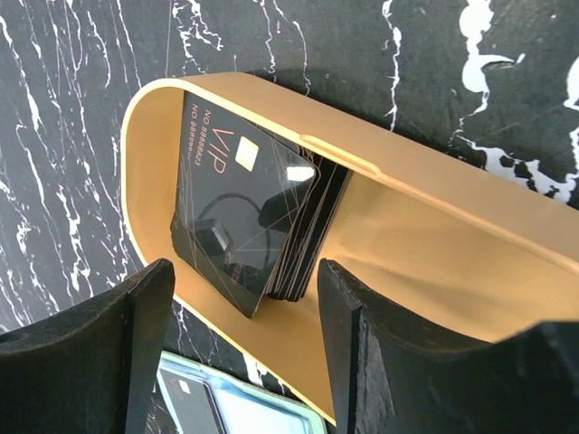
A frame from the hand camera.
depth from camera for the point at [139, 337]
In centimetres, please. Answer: That's 10.1 cm.
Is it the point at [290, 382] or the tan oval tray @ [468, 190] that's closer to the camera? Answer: The nearer one is the tan oval tray @ [468, 190].
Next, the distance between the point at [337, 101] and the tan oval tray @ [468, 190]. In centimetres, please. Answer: Roughly 6.3 cm in a straight line.
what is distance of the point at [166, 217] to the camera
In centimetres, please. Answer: Close to 19.0 cm.
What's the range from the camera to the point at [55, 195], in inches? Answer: Approximately 12.5 in.
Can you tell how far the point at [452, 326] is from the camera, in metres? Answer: About 0.151 m from the camera.
